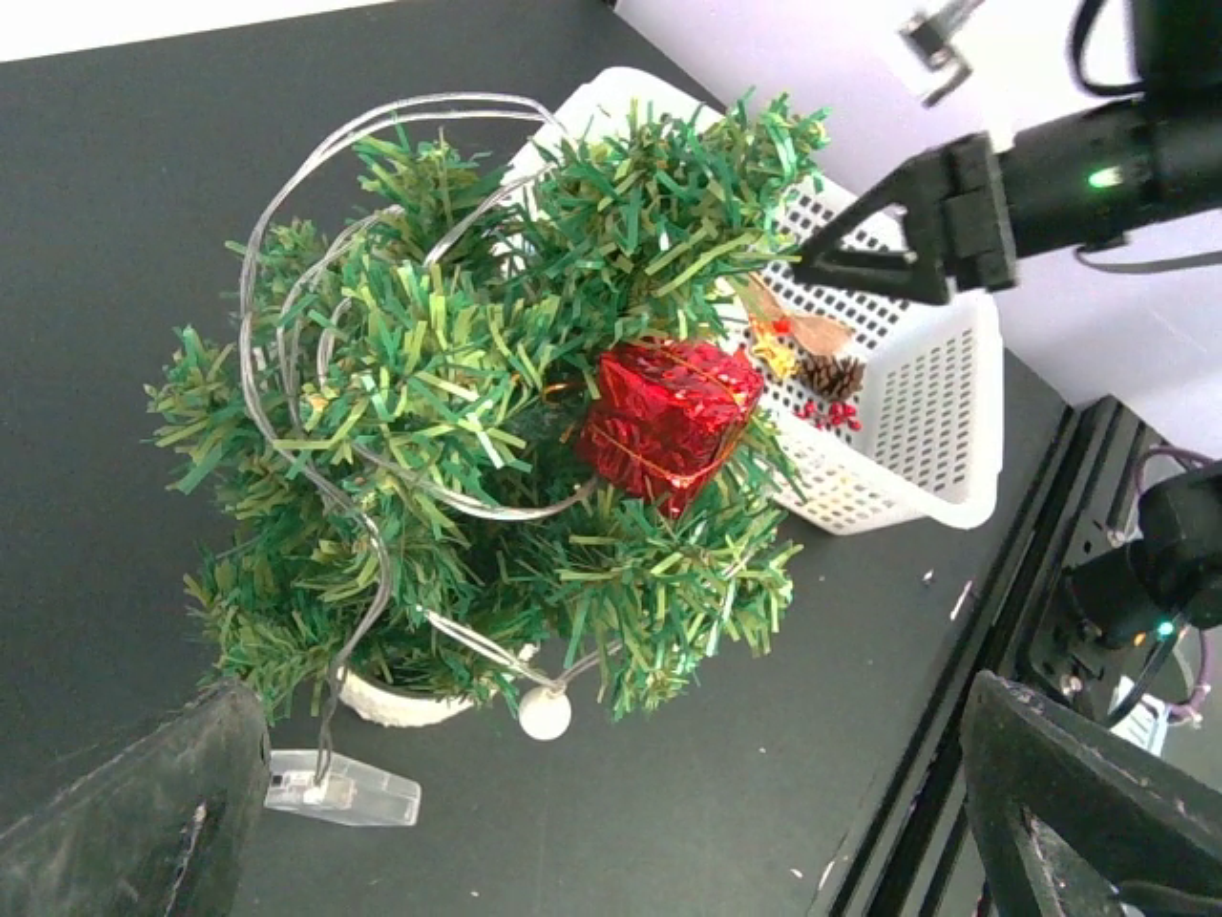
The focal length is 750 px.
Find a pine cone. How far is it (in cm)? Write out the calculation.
Pixel: (837, 377)
Opposite edges: (806, 380), (862, 380)
Size in pixels = 862 − 806 = 56 px
Real size ≈ 4.1 cm
Distance = focal length × real size ÷ size in pixels = 750 × 4.1 ÷ 56 = 54.9 cm
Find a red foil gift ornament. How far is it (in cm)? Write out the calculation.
Pixel: (669, 419)
Opposite edges: (622, 488), (698, 342)
Size in pixels = √((698 − 622)² + (488 − 342)²) = 165 px
Real size ≈ 4.0 cm
Distance = focal length × real size ÷ size in pixels = 750 × 4.0 ÷ 165 = 18.2 cm
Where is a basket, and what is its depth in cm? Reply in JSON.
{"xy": [923, 457], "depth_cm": 51.3}
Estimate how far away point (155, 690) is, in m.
0.33
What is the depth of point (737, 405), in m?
0.18
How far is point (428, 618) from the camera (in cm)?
19.1
